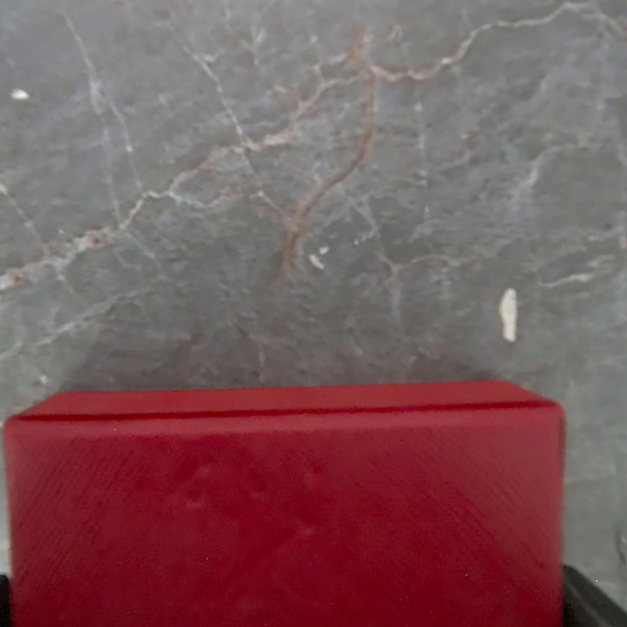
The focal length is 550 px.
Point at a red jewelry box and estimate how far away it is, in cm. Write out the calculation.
Location: (286, 559)
Edges: (11, 579), (560, 579)
Size in pixels = 560 - 11 = 549 px
Real size ≈ 7.9 cm
Distance = focal length × real size / size in pixels = 550 × 7.9 / 549 = 7.9 cm
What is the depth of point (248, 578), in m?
0.079
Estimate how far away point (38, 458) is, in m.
0.079
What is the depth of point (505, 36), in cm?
10.0
